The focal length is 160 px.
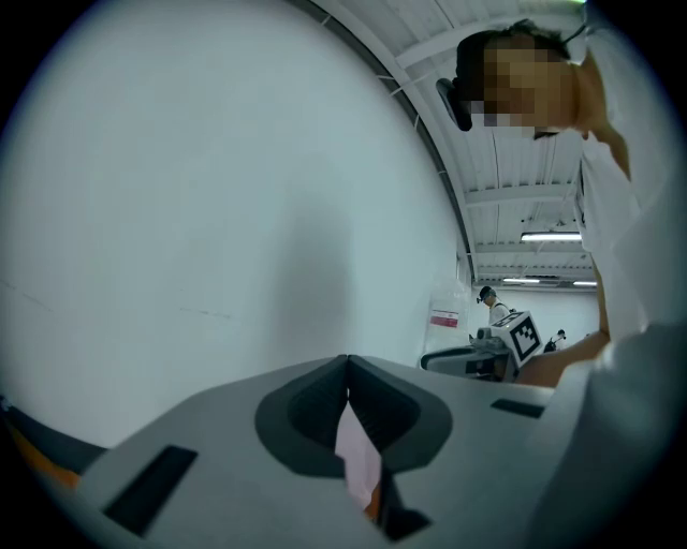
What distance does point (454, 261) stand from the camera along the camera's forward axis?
6.043 ft

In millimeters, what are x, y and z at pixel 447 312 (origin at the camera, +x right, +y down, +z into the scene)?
(670, 252, 942)

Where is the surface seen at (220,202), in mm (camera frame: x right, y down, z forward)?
(-255, -149, 270)

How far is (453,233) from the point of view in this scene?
1874mm

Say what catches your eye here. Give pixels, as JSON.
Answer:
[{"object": "pink cloth", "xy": [360, 460]}]

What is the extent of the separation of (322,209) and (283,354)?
40.8 cm

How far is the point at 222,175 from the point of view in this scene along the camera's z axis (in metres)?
0.265

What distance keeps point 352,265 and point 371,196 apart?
30.7cm

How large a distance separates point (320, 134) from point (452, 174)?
169.4 cm

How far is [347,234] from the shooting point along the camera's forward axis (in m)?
0.521

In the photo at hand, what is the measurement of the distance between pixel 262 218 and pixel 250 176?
105 millimetres

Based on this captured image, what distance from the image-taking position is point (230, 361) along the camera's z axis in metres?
0.279

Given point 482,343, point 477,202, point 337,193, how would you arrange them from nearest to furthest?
point 482,343 → point 337,193 → point 477,202

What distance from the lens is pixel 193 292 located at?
241mm

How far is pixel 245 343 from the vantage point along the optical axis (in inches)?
12.04

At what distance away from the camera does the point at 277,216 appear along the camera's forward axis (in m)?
0.360

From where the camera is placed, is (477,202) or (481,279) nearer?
(477,202)

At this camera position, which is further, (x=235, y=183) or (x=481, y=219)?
(x=481, y=219)
